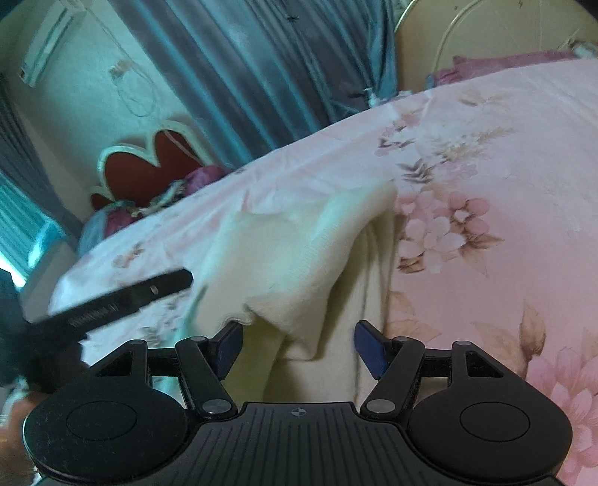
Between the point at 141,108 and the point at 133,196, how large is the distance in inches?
29.83

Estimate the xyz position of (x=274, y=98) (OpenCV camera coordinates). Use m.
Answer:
(-0.132, -0.880, 1.353)

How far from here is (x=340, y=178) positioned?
1.113 feet

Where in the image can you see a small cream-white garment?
(299,258)

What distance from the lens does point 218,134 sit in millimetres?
1530

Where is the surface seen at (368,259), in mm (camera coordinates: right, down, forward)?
(49, 1, 191)

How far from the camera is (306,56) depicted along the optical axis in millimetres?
1134

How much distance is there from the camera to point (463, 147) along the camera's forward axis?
0.845ft

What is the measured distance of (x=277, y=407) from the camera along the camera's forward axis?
0.191ft

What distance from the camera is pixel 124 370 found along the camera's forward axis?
72 mm

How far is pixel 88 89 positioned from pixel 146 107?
611mm

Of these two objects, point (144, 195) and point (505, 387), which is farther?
point (144, 195)

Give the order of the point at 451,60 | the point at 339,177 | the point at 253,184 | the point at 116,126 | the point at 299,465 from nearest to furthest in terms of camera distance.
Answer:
1. the point at 299,465
2. the point at 339,177
3. the point at 253,184
4. the point at 451,60
5. the point at 116,126

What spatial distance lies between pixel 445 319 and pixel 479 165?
0.570 feet

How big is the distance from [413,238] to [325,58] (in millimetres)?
1355

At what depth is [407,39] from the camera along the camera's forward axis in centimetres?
98.9

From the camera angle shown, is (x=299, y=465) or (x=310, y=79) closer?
(x=299, y=465)

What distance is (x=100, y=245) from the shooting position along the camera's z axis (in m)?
0.788
